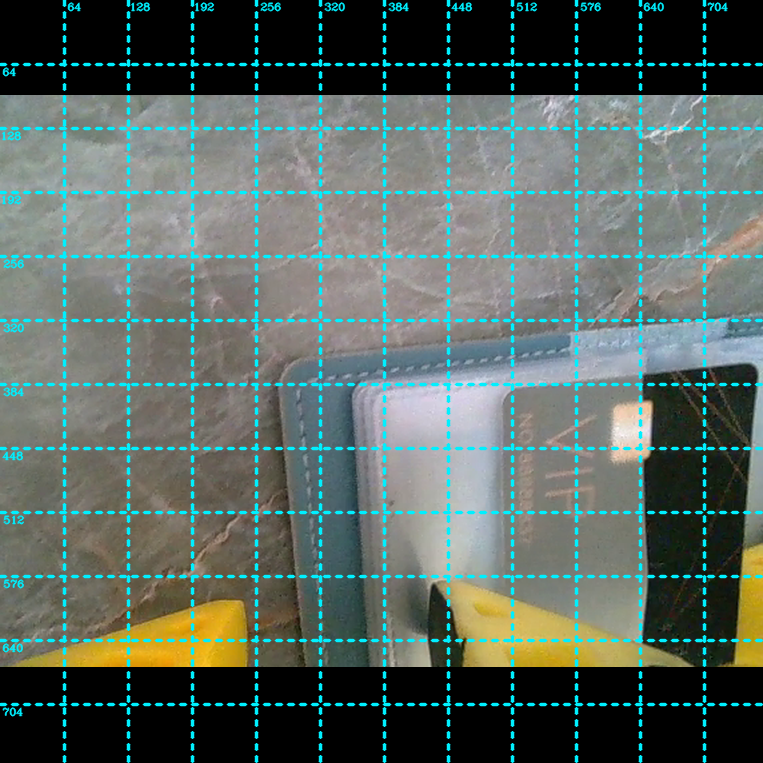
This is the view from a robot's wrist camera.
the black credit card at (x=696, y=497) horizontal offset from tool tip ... right by 0.07 meters
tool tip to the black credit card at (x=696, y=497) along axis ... 0.02 meters
